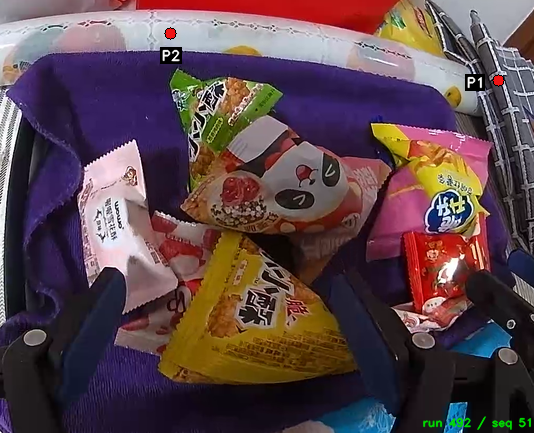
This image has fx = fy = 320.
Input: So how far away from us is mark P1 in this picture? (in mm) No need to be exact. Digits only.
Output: 274
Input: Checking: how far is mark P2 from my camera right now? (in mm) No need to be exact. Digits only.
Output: 168
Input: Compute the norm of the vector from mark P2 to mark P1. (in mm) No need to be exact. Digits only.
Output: 342
